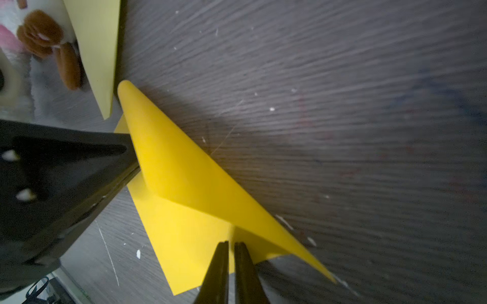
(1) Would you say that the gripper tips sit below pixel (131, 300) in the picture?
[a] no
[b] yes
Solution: [a] no
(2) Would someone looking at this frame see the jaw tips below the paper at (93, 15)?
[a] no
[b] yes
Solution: [b] yes
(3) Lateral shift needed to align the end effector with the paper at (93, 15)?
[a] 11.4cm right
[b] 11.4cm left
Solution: [b] 11.4cm left
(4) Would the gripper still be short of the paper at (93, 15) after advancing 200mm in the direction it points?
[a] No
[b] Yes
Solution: [a] No
